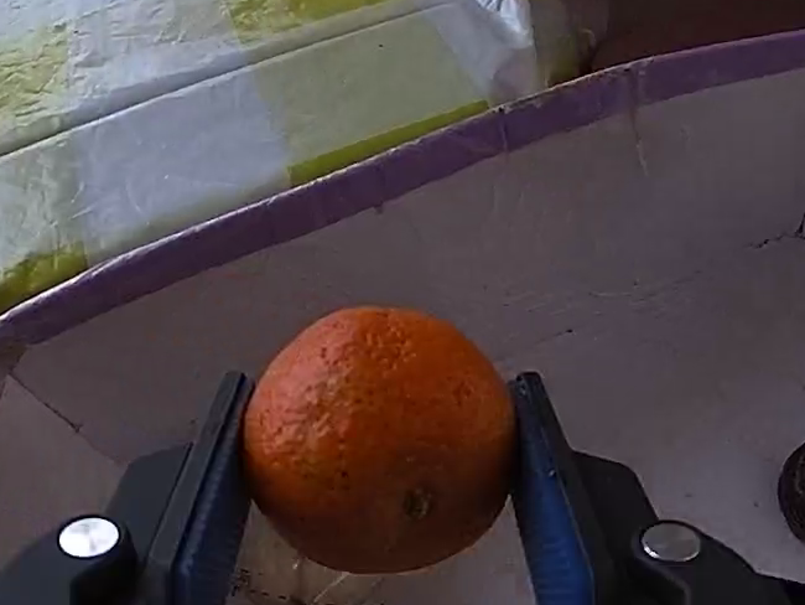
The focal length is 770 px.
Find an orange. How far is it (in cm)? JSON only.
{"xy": [379, 424], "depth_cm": 9.7}
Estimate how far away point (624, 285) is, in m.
0.277
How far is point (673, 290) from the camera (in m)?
0.286
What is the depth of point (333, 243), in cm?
20.2
